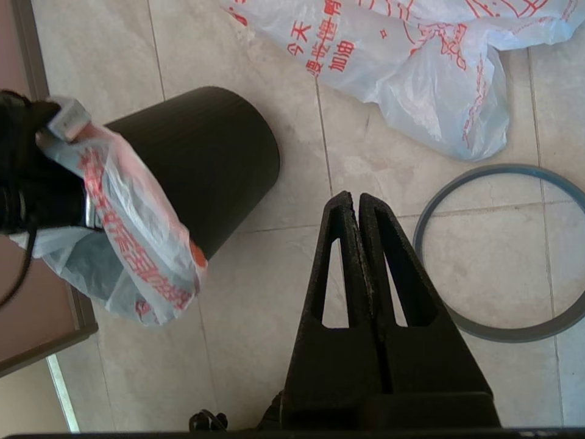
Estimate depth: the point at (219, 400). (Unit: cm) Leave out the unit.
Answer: 79.7
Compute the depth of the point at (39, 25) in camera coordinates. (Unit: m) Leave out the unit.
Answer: 0.848
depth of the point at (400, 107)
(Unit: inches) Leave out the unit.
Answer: 19.7
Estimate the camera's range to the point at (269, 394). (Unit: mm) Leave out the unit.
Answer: 746
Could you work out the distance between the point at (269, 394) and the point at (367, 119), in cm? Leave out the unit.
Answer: 53.1
